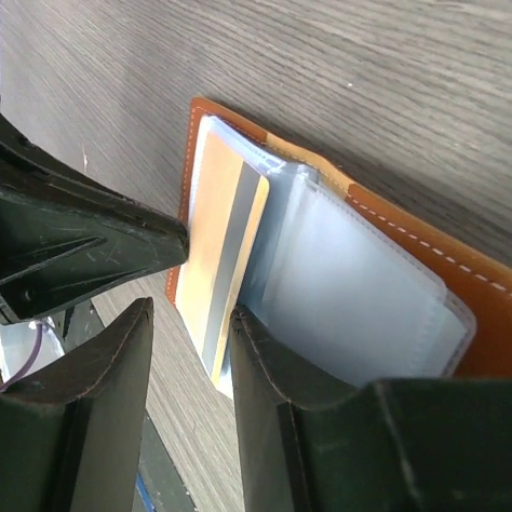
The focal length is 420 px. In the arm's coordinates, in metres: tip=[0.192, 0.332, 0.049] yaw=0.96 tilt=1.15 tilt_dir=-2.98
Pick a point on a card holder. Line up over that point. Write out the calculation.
Card holder: pixel (503, 299)
Spot straight below the gripper: (259, 297)
Offset right in the picture ≈ 0.085 m
Offset up in the picture ≈ 0.019 m
Picture right, in the arm's axes = (cos(yaw), sin(yaw)) = (cos(0.96), sin(0.96)) = (0.574, 0.819)
Picture up, in the arm's axes = (-sin(yaw), cos(yaw)) = (-0.819, 0.574)
Move = offset right · picture right + offset up · picture up = 0.085 · (0.574, 0.819) + 0.019 · (-0.819, 0.574) = (0.033, 0.081) m
Target = tip + move = (0.192, 0.332) + (0.033, 0.081) = (0.225, 0.413) m
Length of the move = √(0.033² + 0.081²) = 0.087 m
Lined up before moving (within 0.02 m)? 0.087 ≥ 0.02, so no
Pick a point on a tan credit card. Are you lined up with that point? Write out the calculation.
Tan credit card: pixel (232, 189)
Spot straight below the gripper: (259, 297)
Offset right in the picture ≈ 0.004 m
Offset up in the picture ≈ 0.042 m
Picture right, in the arm's axes = (cos(yaw), sin(yaw)) = (cos(0.96), sin(0.96)) = (0.574, 0.819)
Picture up, in the arm's axes = (-sin(yaw), cos(yaw)) = (-0.819, 0.574)
Move = offset right · picture right + offset up · picture up = 0.004 · (0.574, 0.819) + 0.042 · (-0.819, 0.574) = (-0.032, 0.027) m
Target = tip + move = (0.192, 0.332) + (-0.032, 0.027) = (0.160, 0.359) m
Length of the move = √((-0.032)² + 0.027²) = 0.042 m
Lined up (within 0.02 m)? 0.042 ≥ 0.02, so no
